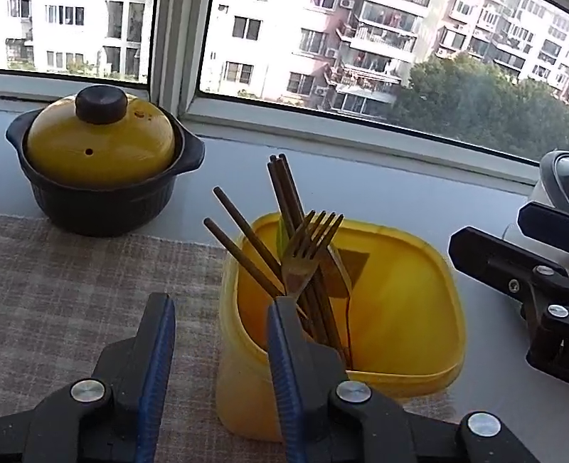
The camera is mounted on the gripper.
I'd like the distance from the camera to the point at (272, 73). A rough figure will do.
58 cm
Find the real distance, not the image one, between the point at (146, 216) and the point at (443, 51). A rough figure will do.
47 cm
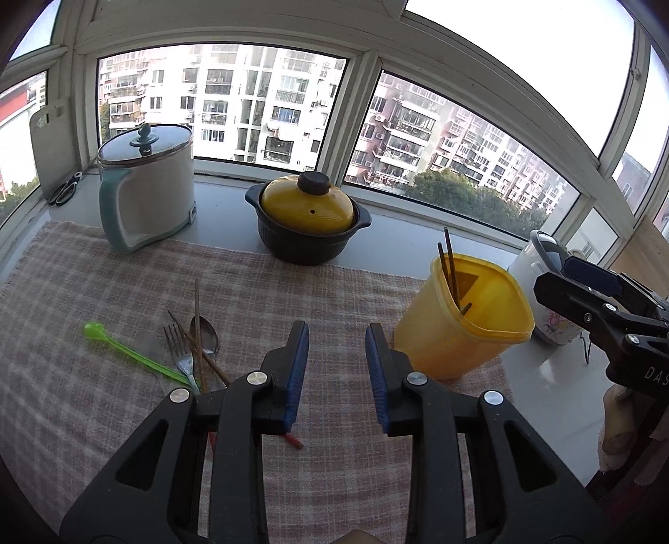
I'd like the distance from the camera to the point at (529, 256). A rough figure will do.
44 cm
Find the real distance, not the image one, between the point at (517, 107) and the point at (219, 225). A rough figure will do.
66 cm
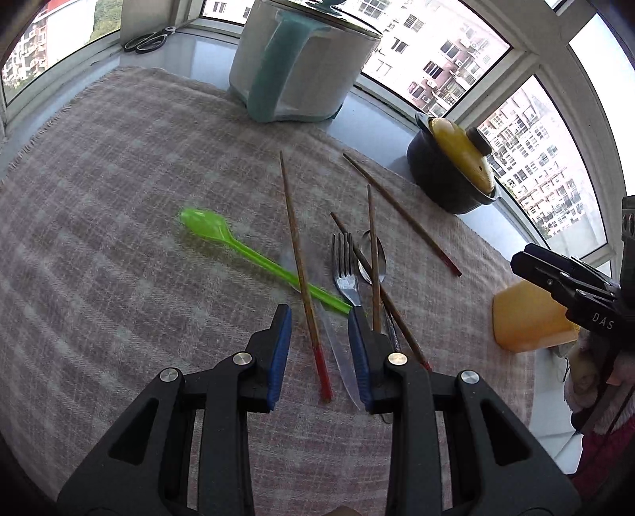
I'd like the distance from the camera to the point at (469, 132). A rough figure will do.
28 cm
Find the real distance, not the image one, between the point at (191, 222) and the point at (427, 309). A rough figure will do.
24 cm
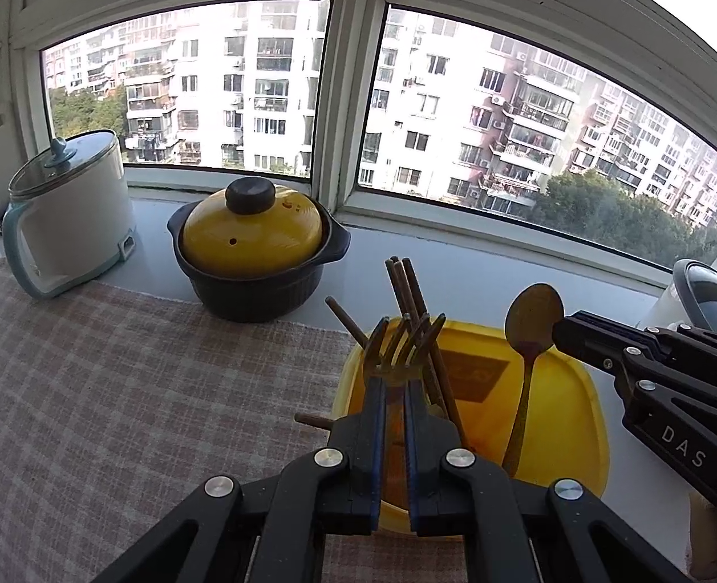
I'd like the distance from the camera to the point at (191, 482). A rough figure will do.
23 cm
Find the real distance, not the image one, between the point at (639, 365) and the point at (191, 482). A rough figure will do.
30 cm
